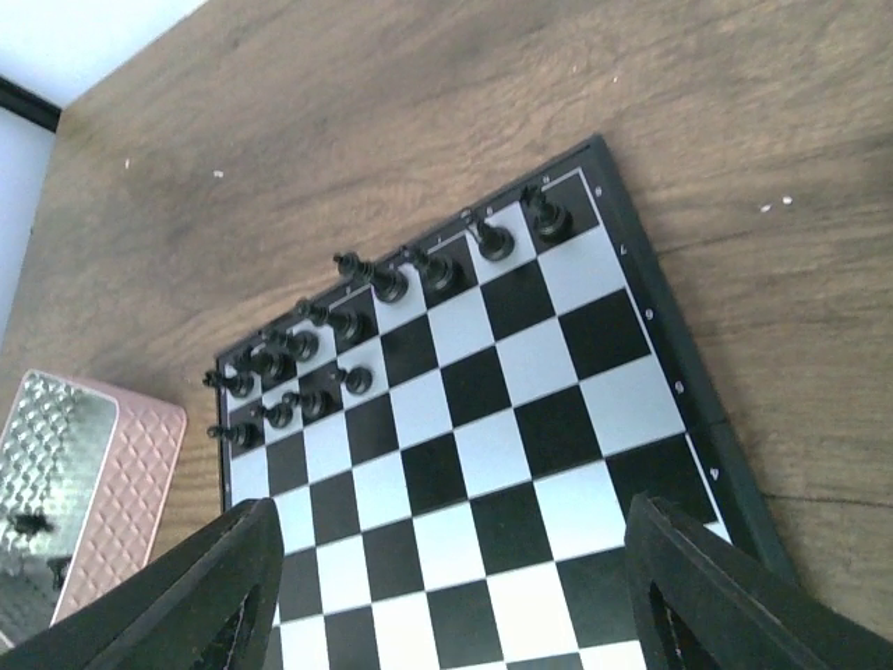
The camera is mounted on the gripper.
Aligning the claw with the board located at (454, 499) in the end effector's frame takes 0.1 cm right and 9.9 cm down.
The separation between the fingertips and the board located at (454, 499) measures 15.5 cm.
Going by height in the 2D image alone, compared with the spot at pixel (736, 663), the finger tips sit higher.
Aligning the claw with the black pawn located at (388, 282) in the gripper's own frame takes 3.3 cm left and 2.4 cm down.
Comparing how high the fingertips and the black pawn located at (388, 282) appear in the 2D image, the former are lower.
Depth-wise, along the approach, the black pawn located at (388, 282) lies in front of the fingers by 19.6 cm.
